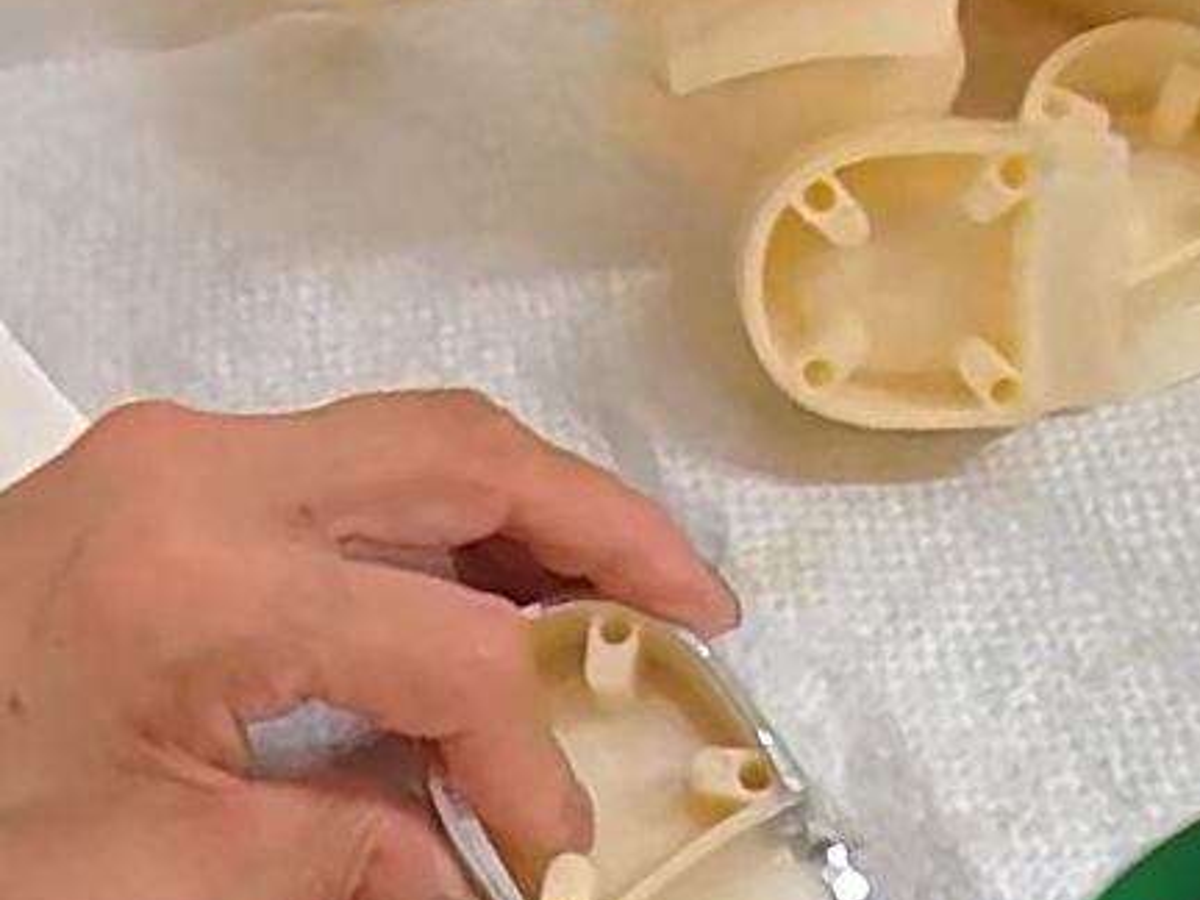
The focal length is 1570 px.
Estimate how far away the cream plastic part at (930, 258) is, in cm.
25.8
